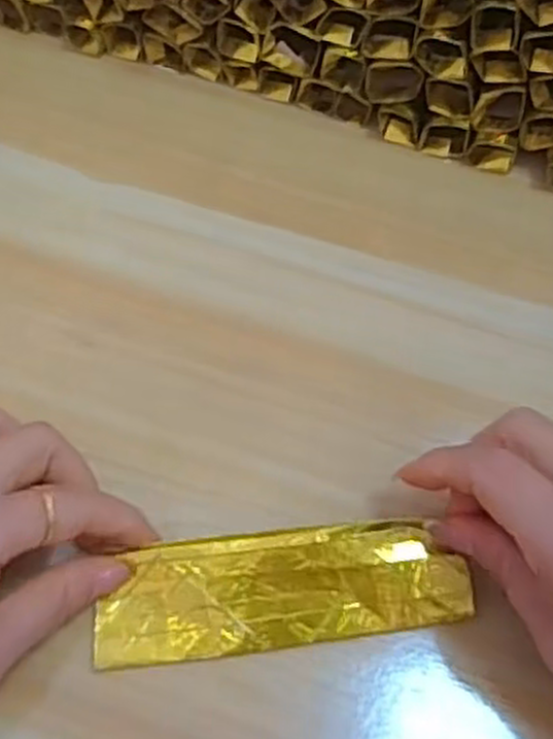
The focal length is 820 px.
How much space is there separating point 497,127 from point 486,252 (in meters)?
0.07

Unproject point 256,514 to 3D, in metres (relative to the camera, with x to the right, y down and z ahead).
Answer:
(-0.007, 0.053, 0.315)

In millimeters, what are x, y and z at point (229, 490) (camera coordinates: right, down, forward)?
(-17, 45, 317)

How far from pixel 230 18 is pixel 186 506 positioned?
227mm

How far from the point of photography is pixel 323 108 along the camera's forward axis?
16.06 inches

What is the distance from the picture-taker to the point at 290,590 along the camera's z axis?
0.29m

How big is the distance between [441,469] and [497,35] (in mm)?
197

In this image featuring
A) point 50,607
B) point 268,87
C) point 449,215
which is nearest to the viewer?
point 50,607

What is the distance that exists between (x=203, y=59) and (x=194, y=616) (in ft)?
0.88

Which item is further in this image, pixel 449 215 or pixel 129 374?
pixel 449 215

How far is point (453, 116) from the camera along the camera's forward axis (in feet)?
1.25

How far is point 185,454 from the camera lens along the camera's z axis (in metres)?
0.32

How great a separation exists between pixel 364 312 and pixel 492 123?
4.90 inches

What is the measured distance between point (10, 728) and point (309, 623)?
0.10 metres

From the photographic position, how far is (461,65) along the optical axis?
355mm

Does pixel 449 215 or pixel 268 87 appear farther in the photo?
pixel 268 87

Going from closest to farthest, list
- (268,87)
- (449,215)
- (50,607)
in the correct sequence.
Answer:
1. (50,607)
2. (449,215)
3. (268,87)

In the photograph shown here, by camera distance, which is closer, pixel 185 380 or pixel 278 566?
pixel 278 566

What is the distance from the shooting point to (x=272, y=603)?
291 millimetres

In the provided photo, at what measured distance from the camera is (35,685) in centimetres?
28.4

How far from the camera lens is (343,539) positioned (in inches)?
11.49

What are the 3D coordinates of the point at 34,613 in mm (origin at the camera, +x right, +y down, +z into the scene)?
(-73, 73, 262)

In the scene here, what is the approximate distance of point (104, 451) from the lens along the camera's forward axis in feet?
1.04
